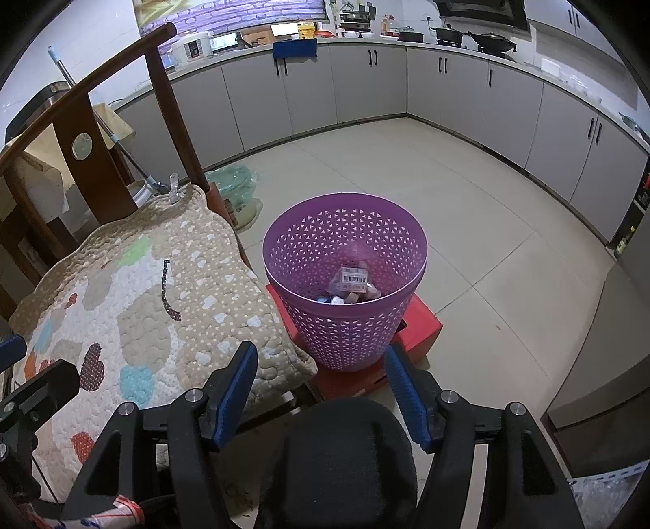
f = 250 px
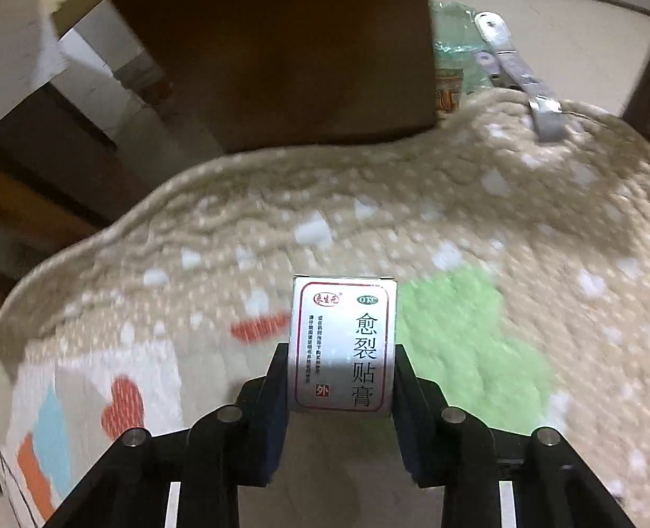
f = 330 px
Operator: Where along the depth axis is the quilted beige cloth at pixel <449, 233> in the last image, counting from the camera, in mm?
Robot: 145 mm
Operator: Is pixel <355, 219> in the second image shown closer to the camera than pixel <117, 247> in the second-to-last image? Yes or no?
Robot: yes
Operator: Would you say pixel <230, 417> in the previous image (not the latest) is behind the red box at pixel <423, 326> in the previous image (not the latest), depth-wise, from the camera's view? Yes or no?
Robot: no
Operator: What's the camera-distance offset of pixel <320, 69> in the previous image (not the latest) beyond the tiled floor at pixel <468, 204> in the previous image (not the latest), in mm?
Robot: 282 mm
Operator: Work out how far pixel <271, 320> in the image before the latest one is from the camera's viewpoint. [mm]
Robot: 230 mm
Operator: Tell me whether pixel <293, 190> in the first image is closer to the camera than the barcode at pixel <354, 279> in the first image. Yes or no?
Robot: no
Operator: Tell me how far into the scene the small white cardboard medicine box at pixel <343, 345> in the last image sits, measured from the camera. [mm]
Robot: 97 mm
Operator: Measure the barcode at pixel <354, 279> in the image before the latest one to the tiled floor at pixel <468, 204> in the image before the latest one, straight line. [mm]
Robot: 931 mm
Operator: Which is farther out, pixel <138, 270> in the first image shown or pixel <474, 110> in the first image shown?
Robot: pixel <474, 110> in the first image shown
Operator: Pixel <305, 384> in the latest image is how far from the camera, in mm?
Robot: 95 mm
